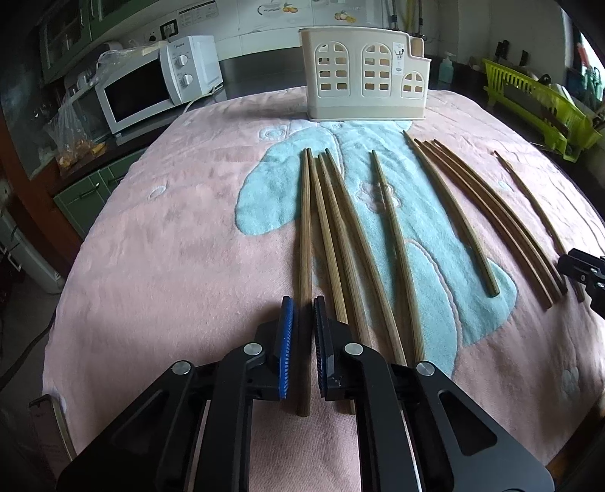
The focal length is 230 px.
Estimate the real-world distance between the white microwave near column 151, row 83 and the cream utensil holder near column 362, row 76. Roughly 72.5cm.
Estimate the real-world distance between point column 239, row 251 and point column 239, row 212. Roughly 4.2cm.
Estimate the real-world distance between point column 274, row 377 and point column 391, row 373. Roughly 4.0cm.
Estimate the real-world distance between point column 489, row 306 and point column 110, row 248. Roughly 32.4cm.
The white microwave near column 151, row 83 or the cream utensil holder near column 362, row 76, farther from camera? The white microwave lies farther out.
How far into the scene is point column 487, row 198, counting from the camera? Estimated at 17.3cm.
